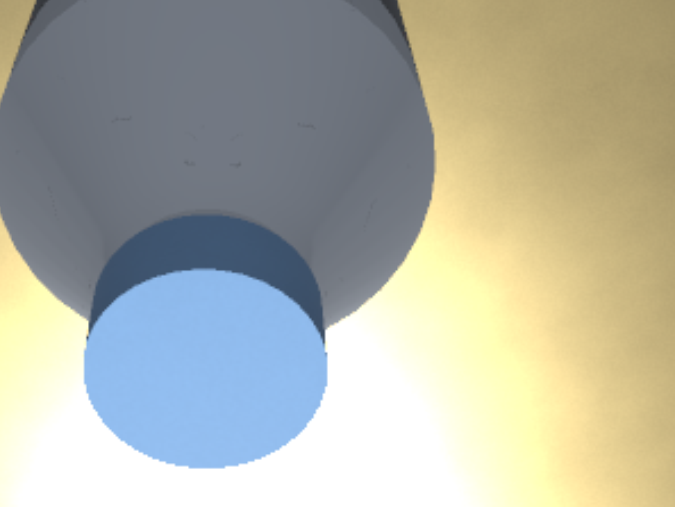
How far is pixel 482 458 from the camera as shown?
396 millimetres

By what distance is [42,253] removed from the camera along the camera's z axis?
0.655ft

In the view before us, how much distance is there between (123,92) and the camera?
184mm

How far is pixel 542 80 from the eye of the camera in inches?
13.21

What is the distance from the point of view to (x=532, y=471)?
0.399 m

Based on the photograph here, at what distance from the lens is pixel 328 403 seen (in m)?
0.383

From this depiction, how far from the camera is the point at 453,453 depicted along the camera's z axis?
39.4 centimetres

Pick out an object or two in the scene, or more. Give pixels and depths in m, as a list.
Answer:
- bottle (214, 121): 0.180 m
